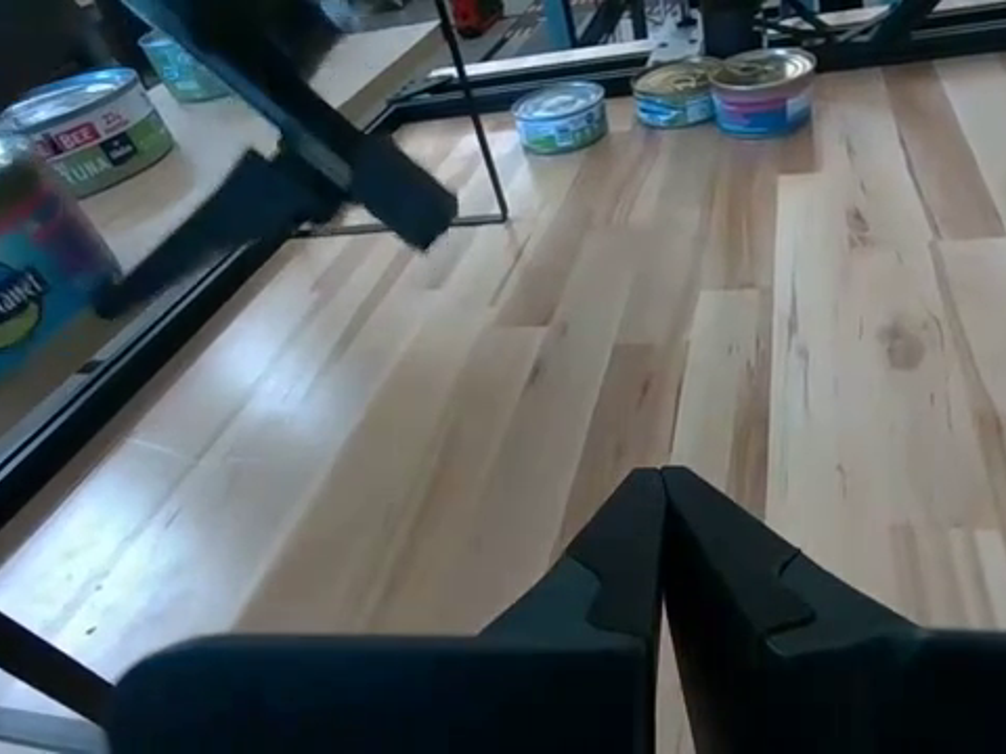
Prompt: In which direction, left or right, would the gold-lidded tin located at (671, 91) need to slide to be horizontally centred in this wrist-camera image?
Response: Left.

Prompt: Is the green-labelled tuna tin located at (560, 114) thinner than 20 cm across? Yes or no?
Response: Yes.

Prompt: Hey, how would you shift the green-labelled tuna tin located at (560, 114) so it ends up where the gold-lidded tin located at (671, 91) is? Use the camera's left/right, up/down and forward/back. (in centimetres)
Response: 9.7 cm to the right / 1.9 cm up / 0.3 cm back.

